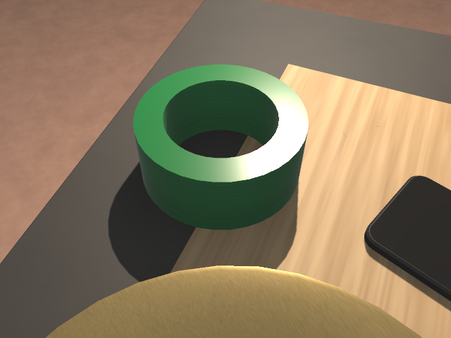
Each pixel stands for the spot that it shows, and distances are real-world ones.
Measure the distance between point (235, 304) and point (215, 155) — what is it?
127mm

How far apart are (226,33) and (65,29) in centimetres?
144.4

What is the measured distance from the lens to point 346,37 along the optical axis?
1.504ft

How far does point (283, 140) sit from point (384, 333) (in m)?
0.123

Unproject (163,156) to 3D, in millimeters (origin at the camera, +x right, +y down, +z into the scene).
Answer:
(-38, -7, 283)

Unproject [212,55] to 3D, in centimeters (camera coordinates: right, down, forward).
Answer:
(-1.2, -10.6, 43.7)

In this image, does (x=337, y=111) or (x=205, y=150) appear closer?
(x=205, y=150)

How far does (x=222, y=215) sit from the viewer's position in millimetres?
294

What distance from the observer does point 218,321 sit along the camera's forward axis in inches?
9.93

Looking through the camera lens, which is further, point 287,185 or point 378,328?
point 287,185

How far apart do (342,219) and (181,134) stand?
0.132m

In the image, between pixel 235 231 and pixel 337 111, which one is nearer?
pixel 235 231

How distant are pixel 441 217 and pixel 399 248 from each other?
0.131ft

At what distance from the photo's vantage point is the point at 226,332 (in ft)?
0.819

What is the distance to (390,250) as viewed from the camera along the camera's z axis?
28.6 cm

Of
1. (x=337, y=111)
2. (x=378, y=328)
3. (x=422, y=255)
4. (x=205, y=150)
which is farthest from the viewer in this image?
(x=337, y=111)

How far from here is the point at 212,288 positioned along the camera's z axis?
0.859 ft

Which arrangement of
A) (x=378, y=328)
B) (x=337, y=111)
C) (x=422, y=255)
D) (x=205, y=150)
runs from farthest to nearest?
(x=337, y=111)
(x=205, y=150)
(x=422, y=255)
(x=378, y=328)

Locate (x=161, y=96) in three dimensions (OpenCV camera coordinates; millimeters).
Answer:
(-44, -50, 321)

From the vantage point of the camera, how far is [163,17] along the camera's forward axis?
1.786 metres

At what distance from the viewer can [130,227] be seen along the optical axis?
30.7 centimetres

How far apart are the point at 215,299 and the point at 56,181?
1073 mm

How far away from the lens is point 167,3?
1.860 m
